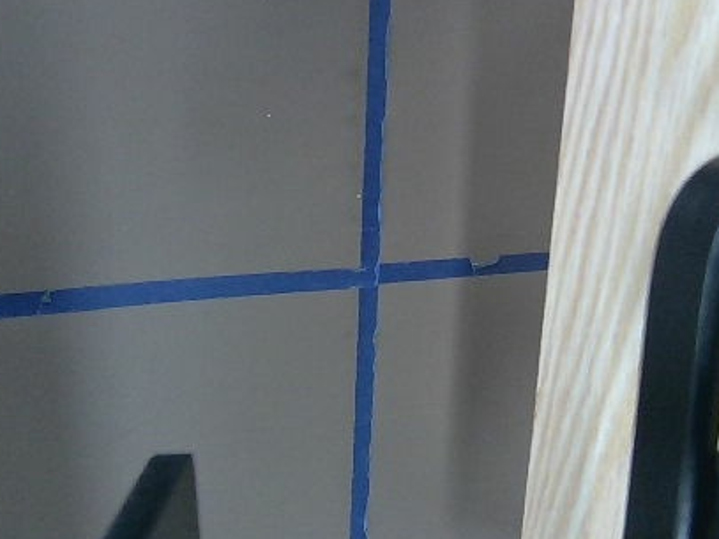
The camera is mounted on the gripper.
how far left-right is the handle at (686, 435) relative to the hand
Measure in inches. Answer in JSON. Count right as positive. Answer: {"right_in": 1.5}
